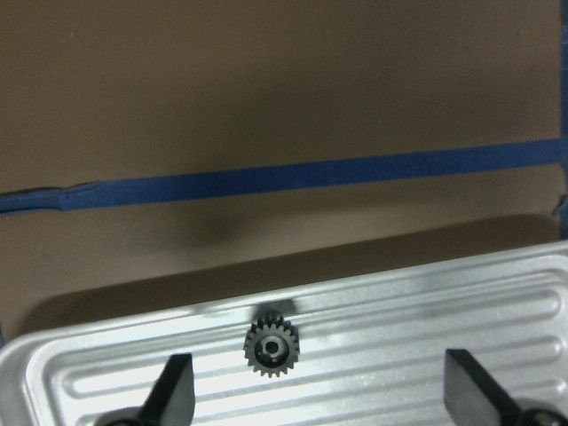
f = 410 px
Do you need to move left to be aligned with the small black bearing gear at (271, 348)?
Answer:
yep
